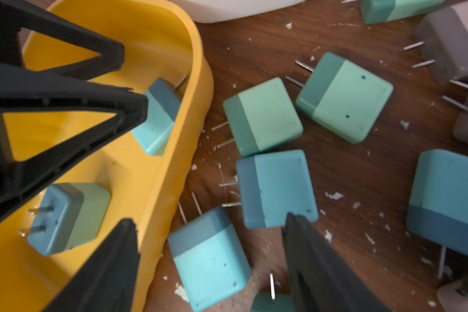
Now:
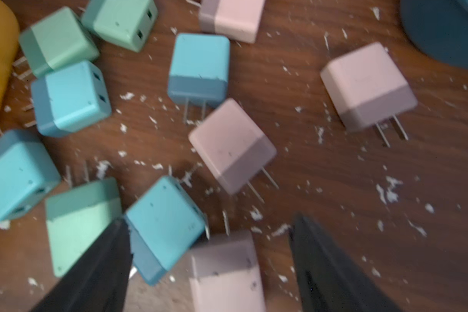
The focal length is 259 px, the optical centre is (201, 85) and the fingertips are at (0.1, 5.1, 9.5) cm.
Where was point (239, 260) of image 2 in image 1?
out of view
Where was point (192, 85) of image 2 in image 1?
[467, 235]
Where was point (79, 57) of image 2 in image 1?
[291, 143]
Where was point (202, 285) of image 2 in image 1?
out of view
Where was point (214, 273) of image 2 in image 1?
out of view
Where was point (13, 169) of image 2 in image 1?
[217, 262]
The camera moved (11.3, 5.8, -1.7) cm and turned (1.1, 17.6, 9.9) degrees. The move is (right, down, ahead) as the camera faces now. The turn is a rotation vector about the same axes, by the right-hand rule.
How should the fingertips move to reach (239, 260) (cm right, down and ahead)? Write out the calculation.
In image 1: out of view, so can't triangulate
Estimated depth ≈ 15.9 cm
Right of the camera ≈ 2.3 cm
Down from the camera ≈ 10.0 cm
From the fingertips = (right, down, depth) − fingertips = (2.3, 10.0, 15.9) − (0.1, 5.1, 9.5) = (2.2, 4.9, 6.4) cm
Between the fingers? no
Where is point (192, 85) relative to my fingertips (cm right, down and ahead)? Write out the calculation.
In image 1: (467, 235)
Lens distortion: small
Corrected for the turn = (467, 235) rotated by (-1.1, -17.6, -9.9) degrees = (357, 176)
Disparity in x = 357 − 192 = 165 px
Pixels from centre = 357 − 201 = 156 px
Depth = (focal length × move right − pixels from centre × move ahead) ÷ disparity = (259 × 11.3 − 156 × (-1.7)) ÷ 165 = (2926.7 − (-265.2)) ÷ 165 = 3191.9 ÷ 165 = 19.3 cm
Right of the camera = (x − centre x) × depth ÷ focal length = (192 − 201) × 19.3 ÷ 259 = -0.7 cm
Down from the camera = (y − centre y) × depth ÷ focal length = (85 − 85) × 19.3 ÷ 259 = 0.0 cm
From the fingertips = (right, down, depth) − fingertips = (-0.7, 0.0, 19.3) − (0.1, 5.1, 9.5) = (-0.8, -5.1, 9.8) cm
Between the fingers? no
